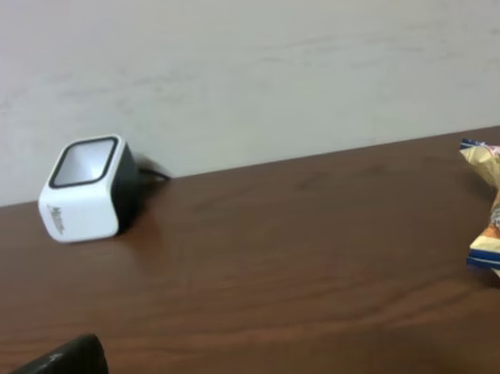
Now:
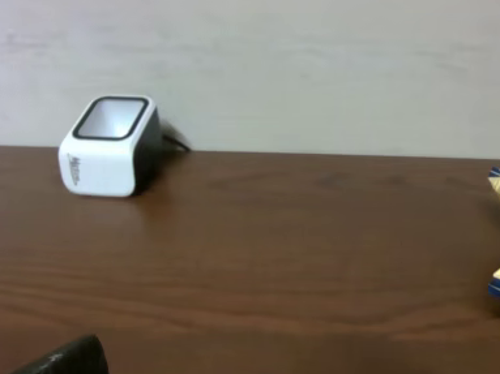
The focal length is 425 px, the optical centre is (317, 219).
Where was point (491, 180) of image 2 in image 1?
[463, 152]
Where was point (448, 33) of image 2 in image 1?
[397, 15]
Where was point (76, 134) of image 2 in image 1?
[53, 185]
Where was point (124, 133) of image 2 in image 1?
[99, 174]
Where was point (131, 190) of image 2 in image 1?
[115, 229]
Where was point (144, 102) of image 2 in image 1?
[113, 140]
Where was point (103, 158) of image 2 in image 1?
[83, 202]
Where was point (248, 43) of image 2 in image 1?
[204, 64]
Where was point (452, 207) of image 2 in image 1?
[433, 186]
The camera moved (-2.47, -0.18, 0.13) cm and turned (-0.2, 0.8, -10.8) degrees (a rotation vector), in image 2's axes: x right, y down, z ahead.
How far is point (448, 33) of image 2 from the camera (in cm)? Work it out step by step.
In image 1: (397, 15)
Lens distortion: small
Corrected for the turn = (397, 15) rotated by (0.2, -0.8, 10.8) degrees = (428, 32)
Parallax in x = 428 - 448 = -20 px
Pixels from centre = 428 - 317 = 111 px
Depth = (focal length * move right - pixels from centre * move ahead) / parallax = (425 * (-2.47) - 111 * 0.13) / (-20) = (-1049.75 - 14.43) / (-20) = -1064.18 / (-20) = 53.2 cm
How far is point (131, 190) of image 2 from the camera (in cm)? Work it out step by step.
In image 1: (115, 229)
Lens distortion: small
Corrected for the turn = (115, 229) rotated by (0.2, -0.8, 10.8) degrees = (110, 189)
Parallax in x = 110 - 131 = -21 px
Pixels from centre = 110 - 317 = -207 px
Depth = (focal length * move right - pixels from centre * move ahead) / parallax = (425 * (-2.47) - (-207) * 0.13) / (-21) = (-1049.75 - (-26.91)) / (-21) = -1022.84 / (-21) = 48.7 cm
